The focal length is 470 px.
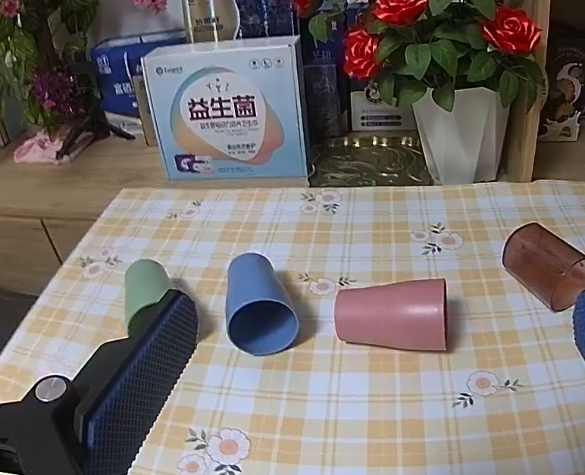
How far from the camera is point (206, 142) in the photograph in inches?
31.52

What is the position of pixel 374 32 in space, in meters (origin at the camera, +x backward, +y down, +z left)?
(-0.562, -0.267, -0.103)

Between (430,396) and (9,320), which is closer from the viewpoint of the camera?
(430,396)

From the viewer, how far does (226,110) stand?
75.8 cm

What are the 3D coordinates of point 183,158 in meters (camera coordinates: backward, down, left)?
(-0.827, -0.136, 0.200)

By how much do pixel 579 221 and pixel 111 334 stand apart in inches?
24.65

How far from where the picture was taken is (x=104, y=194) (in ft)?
2.794

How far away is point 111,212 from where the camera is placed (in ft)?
2.397

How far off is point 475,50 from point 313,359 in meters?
0.423

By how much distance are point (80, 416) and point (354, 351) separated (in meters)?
0.402

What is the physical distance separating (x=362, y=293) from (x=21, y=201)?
0.773 meters

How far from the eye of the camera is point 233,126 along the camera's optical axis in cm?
77.5

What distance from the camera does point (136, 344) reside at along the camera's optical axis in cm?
9.7

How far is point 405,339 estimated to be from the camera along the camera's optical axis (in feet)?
1.383

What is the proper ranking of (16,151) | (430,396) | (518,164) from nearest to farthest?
(430,396)
(518,164)
(16,151)

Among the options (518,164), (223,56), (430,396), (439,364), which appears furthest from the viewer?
(223,56)

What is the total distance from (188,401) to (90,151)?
0.775m

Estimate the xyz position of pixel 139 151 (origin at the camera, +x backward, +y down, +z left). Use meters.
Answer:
(-0.977, -0.174, 0.341)

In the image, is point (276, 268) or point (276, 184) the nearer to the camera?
point (276, 268)

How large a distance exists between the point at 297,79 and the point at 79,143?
0.607 meters

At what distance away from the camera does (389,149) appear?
2.807 feet

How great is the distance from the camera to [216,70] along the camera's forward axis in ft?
2.358

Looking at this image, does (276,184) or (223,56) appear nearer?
(223,56)
